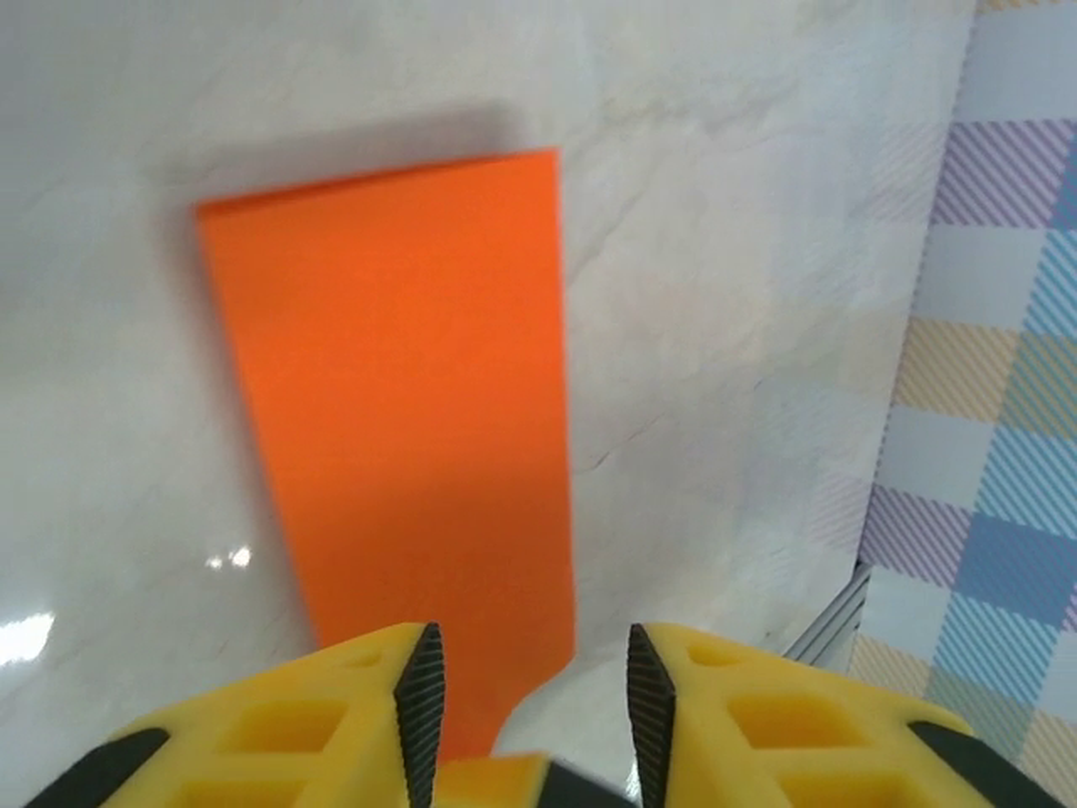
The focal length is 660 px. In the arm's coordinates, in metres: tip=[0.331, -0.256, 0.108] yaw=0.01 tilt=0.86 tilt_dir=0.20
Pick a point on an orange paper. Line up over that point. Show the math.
Orange paper: at (391, 302)
Where the gripper would land: (232, 484)
Error right in the picture ≈ 0.040 m
Error up in the picture ≈ 0.038 m
Picture right, in the arm's axes = (cos(yaw), sin(yaw)) = (cos(0.01), sin(0.01)) = (1.000, 0.010)
Picture up, in the arm's axes = (-sin(yaw), cos(yaw)) = (-0.010, 1.000)
Move = error right * picture right + error up * picture up = 0.040 * (1.000, 0.010) + 0.038 * (-0.010, 1.000) = (0.040, 0.038) m
Goal = tip + move = (0.331, -0.256) + (0.040, 0.038) = (0.371, -0.218) m
Distance to move = sqrt(0.040^2 + 0.038^2) = 0.055 m
Lined up to begin with (within 0.02 m)? 0.055 >= 0.02, so no
